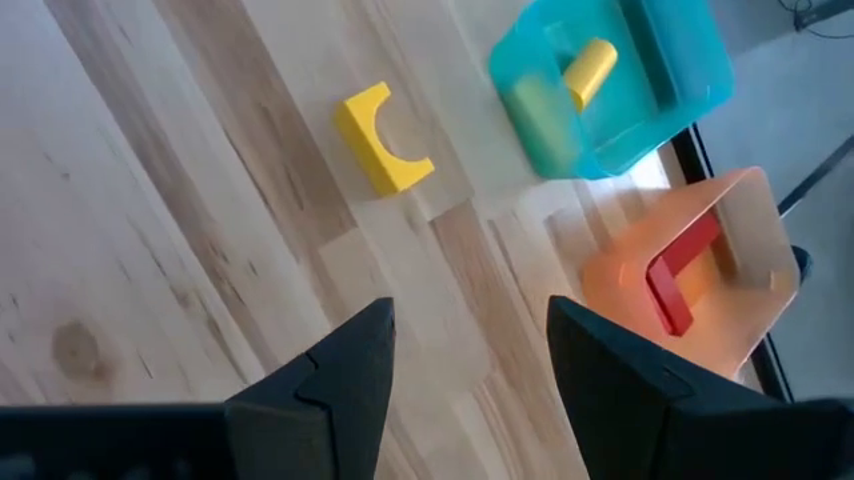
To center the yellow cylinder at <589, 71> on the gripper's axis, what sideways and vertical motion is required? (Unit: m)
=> The gripper should go 0.11 metres right and 0.06 metres up.
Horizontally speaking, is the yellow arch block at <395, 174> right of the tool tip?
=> no
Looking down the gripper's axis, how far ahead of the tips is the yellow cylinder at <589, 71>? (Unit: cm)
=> Roughly 26 centimetres ahead of the tips.
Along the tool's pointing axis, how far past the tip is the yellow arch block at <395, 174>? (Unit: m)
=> 0.16 metres in the pointing direction.
